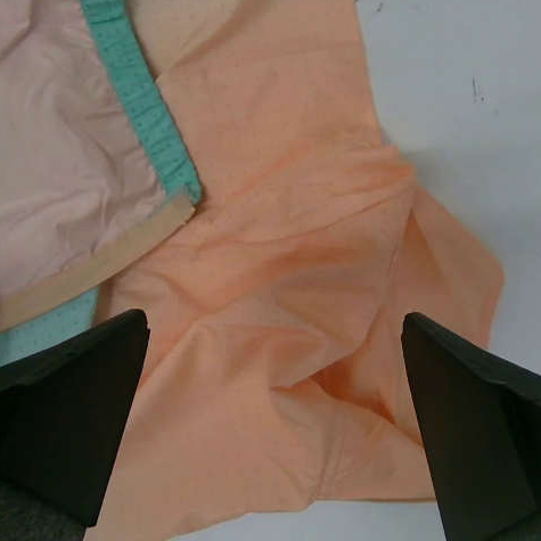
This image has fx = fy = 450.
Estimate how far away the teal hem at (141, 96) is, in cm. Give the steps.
True size: about 2.1 cm
Opposite edges: (122, 104), (157, 90)
Size in the image = sqrt((157 - 122)^2 + (104 - 90)^2) = 38 px
Distance from the camera = focal length * true size / size in the image = 450 * 2.1 / 38 = 24.9 cm
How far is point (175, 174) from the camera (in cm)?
25.9
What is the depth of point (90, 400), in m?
0.108
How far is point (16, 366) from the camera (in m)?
0.094
